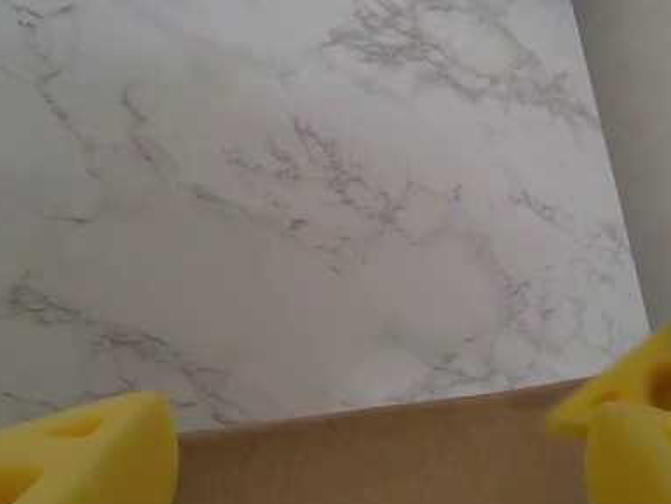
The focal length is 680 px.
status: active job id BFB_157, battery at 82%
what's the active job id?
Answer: BFB_157
Which one is less deep in the scene, the point at (502, 293) or the point at (591, 208)?
Answer: The point at (502, 293)
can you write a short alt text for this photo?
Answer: yellow gripper fingers in front of a white marble-patterned surface with grey veins.
Is the point at (178, 203) located more distant from the camera compared to the point at (593, 149)? True or false?
Answer: False
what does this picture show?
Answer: a white surface with grey marble-style veining, a tan strip along its lower edge, a plain grey area on the right, and yellow gripper fingers in the bottom corners.
Please tell me the depth of the point at (379, 503) as seen from the camera. Report lengths in millimetres.
Answer: Approx. 137 mm
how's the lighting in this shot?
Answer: dim and soft
